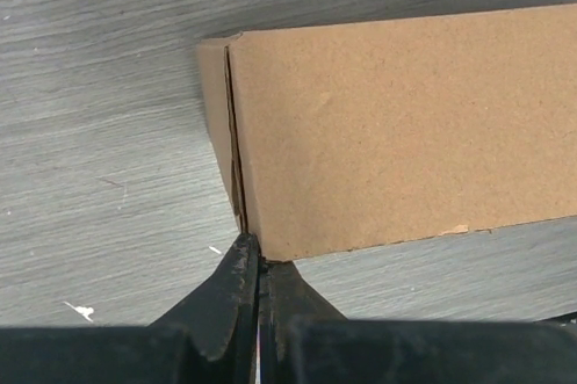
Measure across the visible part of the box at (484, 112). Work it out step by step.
True size ≈ 5.8 cm
Edges: (476, 14), (494, 227)
Size in pixels = sqrt((494 - 476)^2 + (227 - 14)^2) = 214 px
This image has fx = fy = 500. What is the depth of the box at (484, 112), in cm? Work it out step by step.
Depth = focal length * true size / size in pixels = 500 * 5.8 / 214 = 13.6 cm
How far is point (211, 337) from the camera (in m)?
0.076
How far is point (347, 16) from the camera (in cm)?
31.3
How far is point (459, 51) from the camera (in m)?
0.135
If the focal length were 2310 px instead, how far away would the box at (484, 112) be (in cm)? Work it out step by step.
Depth = focal length * true size / size in pixels = 2310 * 5.8 / 214 = 62.6 cm
